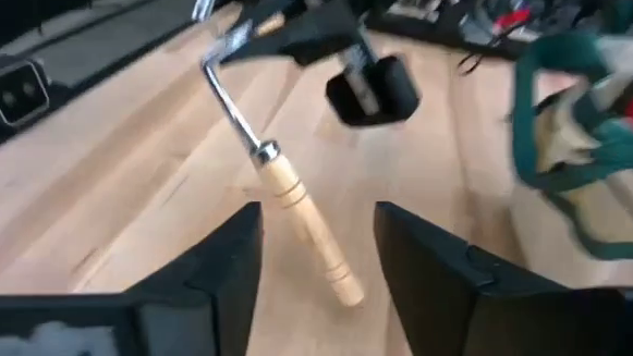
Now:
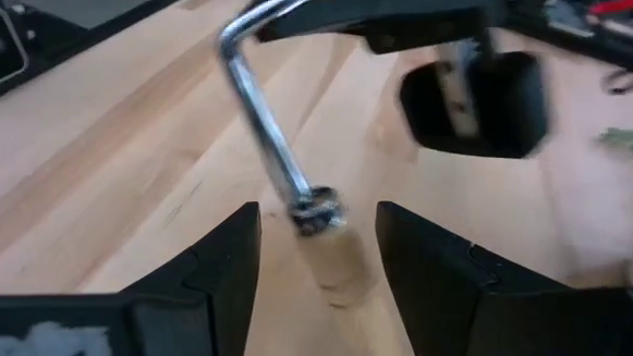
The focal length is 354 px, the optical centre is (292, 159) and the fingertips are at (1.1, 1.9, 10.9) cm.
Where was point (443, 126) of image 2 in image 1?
[358, 110]
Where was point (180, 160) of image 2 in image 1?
[171, 161]
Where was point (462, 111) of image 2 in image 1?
[365, 97]
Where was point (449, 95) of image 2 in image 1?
[355, 88]
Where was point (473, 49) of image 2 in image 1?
[361, 56]
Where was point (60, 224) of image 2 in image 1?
[85, 211]
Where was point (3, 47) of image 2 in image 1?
[32, 90]
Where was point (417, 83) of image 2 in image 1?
[335, 83]
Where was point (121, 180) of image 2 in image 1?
[127, 178]
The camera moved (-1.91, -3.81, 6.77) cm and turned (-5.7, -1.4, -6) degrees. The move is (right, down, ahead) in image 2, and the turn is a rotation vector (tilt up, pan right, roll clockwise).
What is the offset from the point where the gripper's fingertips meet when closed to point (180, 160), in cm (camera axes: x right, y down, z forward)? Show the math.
Match in image 1: (171, 161)
Lens distortion: small
Corrected for the turn = (171, 161) rotated by (5.7, 1.4, 6) degrees = (182, 114)
Parallax in y = 114 - 160 = -46 px
Pixels from centre = 114 - 159 = -45 px
Depth = (focal length · move down - pixels from centre · move ahead) / parallax = (354 · (-3.81) - (-45) · 6.77) / (-46) = (-1348.74 - (-304.65)) / (-46) = -1044.09 / (-46) = 22.7 cm
Right of the camera = (x - centre x) · depth / focal length = (180 - 292) · 22.7 / 354 = -7.2 cm
Down from the camera = (y - centre y) · depth / focal length = (160 - 159) · 22.7 / 354 = 0.1 cm
From the fingertips = (right, down, depth) - fingertips = (-7.2, 0.1, 22.7) - (1.1, 1.9, 10.9) = (-8.3, -1.8, 11.8) cm
Between the fingers? no
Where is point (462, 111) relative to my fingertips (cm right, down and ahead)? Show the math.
Match in image 1: (365, 97)
Lens distortion: small
Corrected for the turn = (365, 97) rotated by (5.7, 1.4, 6) degrees = (384, 68)
Parallax in x = 384 - 462 = -78 px
Pixels from centre = 384 - 292 = 92 px
Depth = (focal length · move right - pixels from centre · move ahead) / parallax = (354 · (-1.91) - 92 · 6.77) / (-78) = (-676.14 - 622.84) / (-78) = -1298.98 / (-78) = 16.7 cm
Right of the camera = (x - centre x) · depth / focal length = (462 - 292) · 16.7 / 354 = 8.0 cm
Down from the camera = (y - centre y) · depth / focal length = (111 - 159) · 16.7 / 354 = -2.3 cm
From the fingertips = (right, down, depth) - fingertips = (8.0, -2.3, 16.7) - (1.1, 1.9, 10.9) = (6.9, -4.2, 5.8) cm
Between the fingers? no
